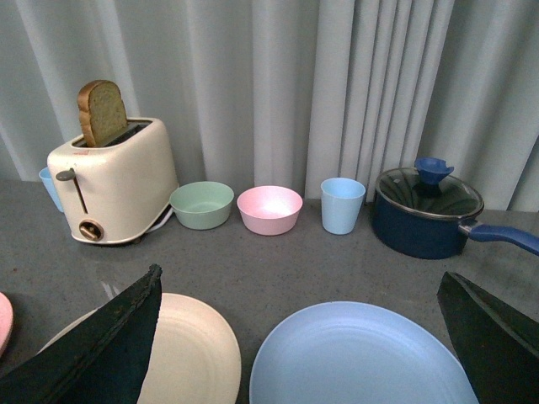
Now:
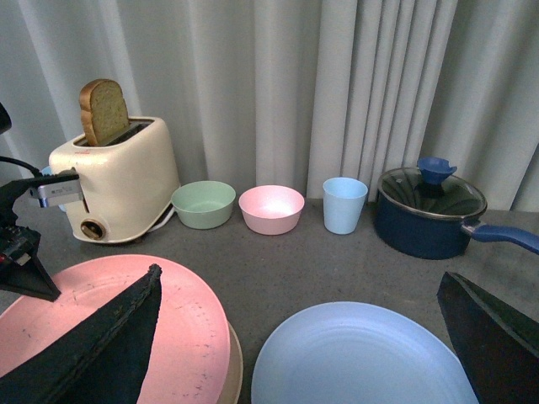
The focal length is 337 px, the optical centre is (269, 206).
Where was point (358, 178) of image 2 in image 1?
[356, 178]
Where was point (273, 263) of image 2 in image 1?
[271, 264]
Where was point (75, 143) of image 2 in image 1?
[73, 144]
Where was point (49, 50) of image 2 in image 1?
[47, 51]
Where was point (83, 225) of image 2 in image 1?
[82, 225]
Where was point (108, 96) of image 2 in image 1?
[106, 97]
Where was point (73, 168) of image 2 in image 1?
[72, 169]
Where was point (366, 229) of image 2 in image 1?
[364, 229]
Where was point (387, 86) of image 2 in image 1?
[385, 87]
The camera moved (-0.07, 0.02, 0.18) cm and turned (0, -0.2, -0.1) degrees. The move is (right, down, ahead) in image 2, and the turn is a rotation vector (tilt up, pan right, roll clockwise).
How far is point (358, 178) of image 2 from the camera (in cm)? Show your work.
In image 1: (356, 178)
Lens distortion: small
Corrected for the turn = (356, 178) rotated by (0, 0.2, 0.1) degrees = (357, 178)
Parallax in x = 357 - 358 = -1 px, too small to triangulate
Depth ≈ 64.6 cm
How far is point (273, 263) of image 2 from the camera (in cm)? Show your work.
In image 1: (271, 264)
Lens distortion: small
Corrected for the turn = (271, 264) rotated by (0, 0.2, 0.1) degrees = (272, 264)
Parallax in x = 272 - 273 = -1 px, too small to triangulate
Depth ≈ 51.7 cm
